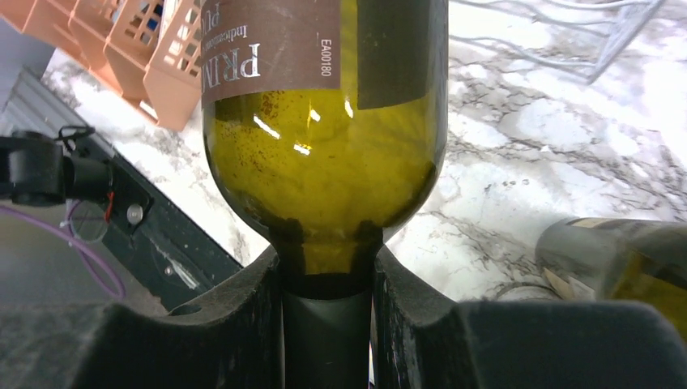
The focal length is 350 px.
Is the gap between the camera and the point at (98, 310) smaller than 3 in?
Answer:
Yes
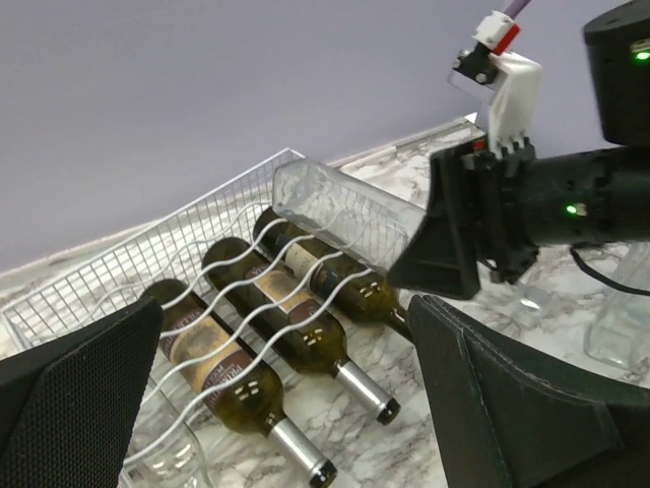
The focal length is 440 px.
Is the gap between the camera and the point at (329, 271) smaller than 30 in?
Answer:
Yes
